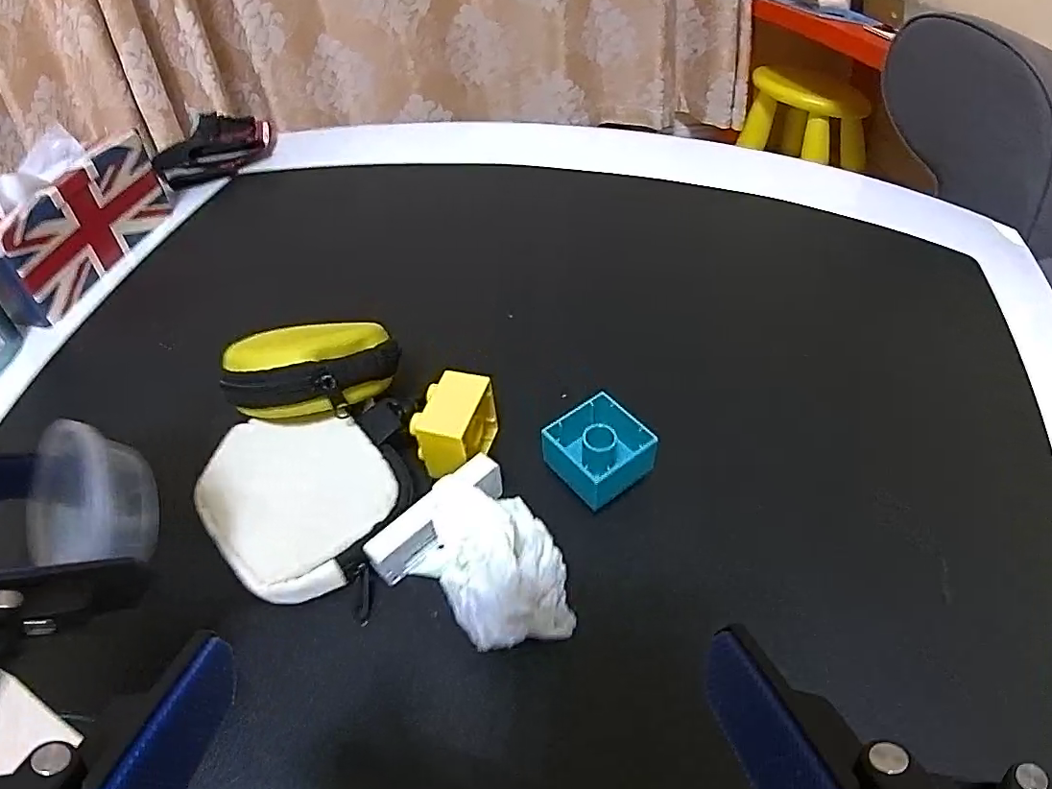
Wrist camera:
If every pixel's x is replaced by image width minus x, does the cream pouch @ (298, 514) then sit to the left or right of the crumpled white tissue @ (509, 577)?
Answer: Right.
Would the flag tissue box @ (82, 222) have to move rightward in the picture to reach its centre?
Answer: Yes.
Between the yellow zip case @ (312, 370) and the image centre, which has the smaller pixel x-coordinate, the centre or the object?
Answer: The object.
